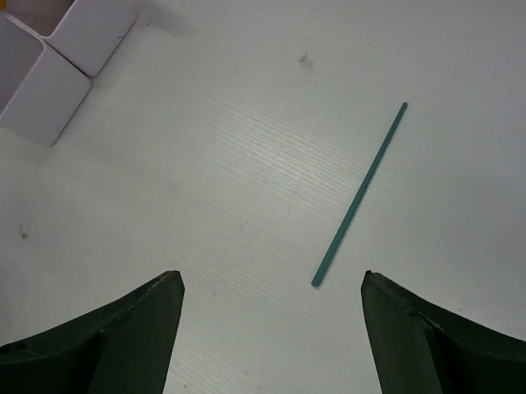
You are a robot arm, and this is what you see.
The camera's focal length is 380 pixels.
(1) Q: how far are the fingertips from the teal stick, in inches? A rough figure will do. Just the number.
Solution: 8
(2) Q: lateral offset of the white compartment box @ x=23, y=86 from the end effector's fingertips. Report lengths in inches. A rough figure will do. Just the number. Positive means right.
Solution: -9
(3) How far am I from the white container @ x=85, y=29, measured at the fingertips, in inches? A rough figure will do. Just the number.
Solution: 15
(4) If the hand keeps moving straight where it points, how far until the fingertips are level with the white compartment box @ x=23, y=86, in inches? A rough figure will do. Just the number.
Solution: 10
